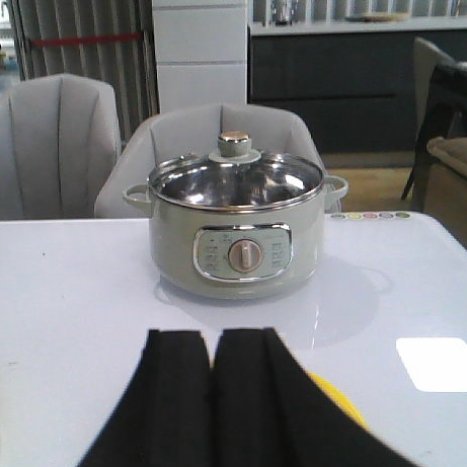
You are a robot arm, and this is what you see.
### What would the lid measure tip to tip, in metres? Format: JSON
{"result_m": 0.237}

